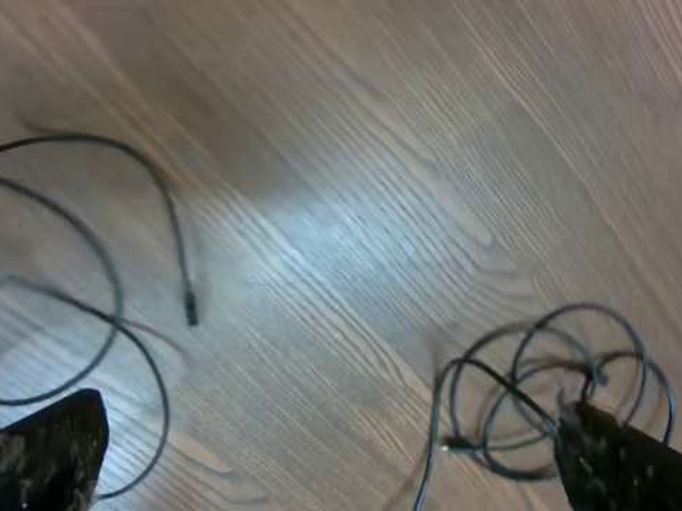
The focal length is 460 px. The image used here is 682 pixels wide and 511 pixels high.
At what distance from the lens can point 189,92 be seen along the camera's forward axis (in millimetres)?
310

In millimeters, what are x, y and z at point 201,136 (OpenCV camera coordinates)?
(-97, -82, 317)

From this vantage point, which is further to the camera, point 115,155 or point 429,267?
point 429,267

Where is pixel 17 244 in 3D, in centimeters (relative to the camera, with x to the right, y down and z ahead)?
(-21.6, -0.7, 30.5)

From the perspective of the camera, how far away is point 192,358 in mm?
347

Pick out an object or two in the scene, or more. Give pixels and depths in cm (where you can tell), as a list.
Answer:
- tangled coil [517, 372]: 41.6 cm
- separate thin cable [176, 229]

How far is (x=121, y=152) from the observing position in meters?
0.31

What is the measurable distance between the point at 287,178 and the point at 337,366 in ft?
0.51

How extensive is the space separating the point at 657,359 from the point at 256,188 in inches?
16.45

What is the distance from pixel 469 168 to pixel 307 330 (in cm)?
18.1

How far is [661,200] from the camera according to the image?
0.41 m

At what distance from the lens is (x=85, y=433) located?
0.287 ft

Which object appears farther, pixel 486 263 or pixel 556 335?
pixel 556 335

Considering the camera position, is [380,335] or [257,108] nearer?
[257,108]

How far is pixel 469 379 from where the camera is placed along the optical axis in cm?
40.6

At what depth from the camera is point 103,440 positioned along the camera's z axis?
95mm

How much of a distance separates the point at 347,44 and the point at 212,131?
0.11 metres

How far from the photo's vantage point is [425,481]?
41.6 cm
